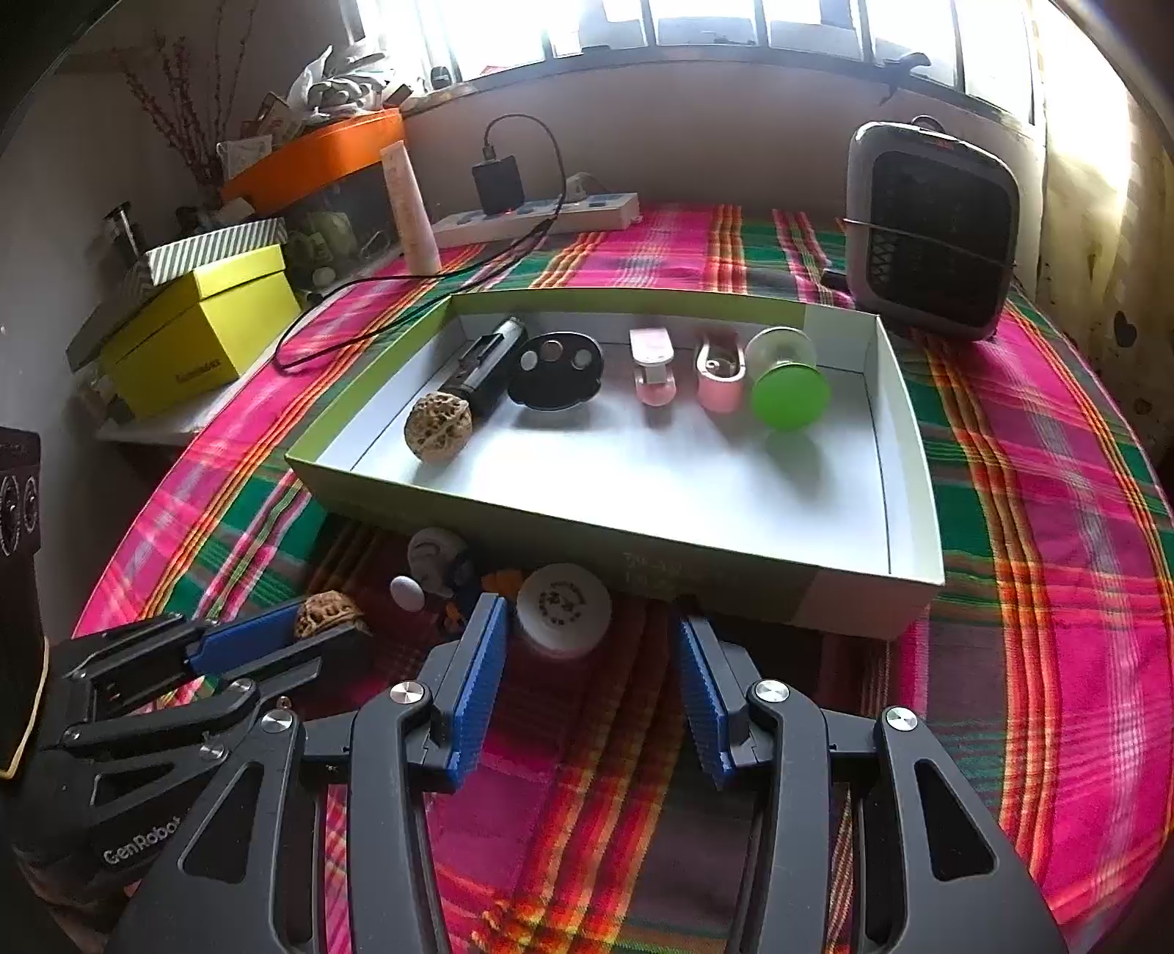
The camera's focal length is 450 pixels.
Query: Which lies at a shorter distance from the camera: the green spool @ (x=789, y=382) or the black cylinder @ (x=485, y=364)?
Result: The green spool
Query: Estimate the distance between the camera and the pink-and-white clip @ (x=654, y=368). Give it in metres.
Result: 0.190 m
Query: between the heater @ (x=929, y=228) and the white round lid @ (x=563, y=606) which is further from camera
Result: The heater
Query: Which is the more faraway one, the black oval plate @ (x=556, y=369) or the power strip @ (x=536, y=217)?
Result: The power strip
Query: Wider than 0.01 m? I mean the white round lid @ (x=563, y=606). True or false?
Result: True
